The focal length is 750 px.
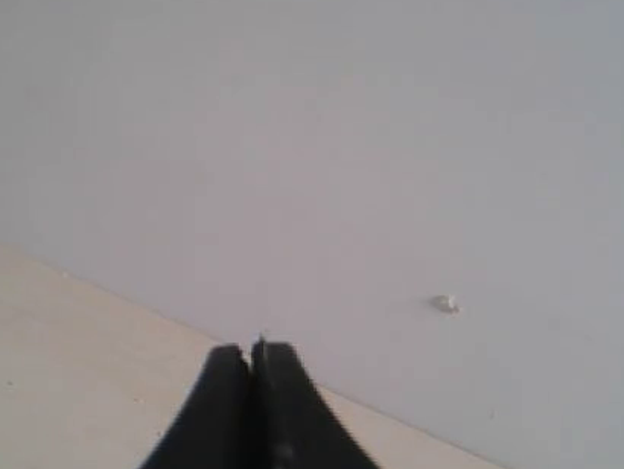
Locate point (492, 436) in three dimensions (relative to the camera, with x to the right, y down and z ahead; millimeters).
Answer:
(166, 187, 733)

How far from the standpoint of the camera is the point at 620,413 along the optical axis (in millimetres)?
709

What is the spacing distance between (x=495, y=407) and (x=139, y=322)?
339 millimetres

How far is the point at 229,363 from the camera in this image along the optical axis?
0.108 meters

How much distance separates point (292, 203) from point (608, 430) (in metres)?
0.348

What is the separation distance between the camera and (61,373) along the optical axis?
566 mm

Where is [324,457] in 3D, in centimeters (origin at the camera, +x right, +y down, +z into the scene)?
(0.1, 2.4, 8.3)

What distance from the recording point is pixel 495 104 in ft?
2.037

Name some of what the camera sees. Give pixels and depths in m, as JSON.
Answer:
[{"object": "white bump", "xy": [445, 303], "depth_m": 0.690}]

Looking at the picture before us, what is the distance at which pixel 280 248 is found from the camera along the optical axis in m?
0.689

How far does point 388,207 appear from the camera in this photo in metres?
0.664

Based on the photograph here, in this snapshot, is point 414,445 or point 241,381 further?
point 414,445

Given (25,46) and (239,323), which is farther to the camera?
(239,323)

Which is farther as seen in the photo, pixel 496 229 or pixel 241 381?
pixel 496 229

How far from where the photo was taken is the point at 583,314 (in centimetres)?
67.9

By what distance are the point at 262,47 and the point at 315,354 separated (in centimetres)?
29.2

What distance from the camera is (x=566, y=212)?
0.648 metres

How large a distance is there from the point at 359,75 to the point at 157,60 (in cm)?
17.5
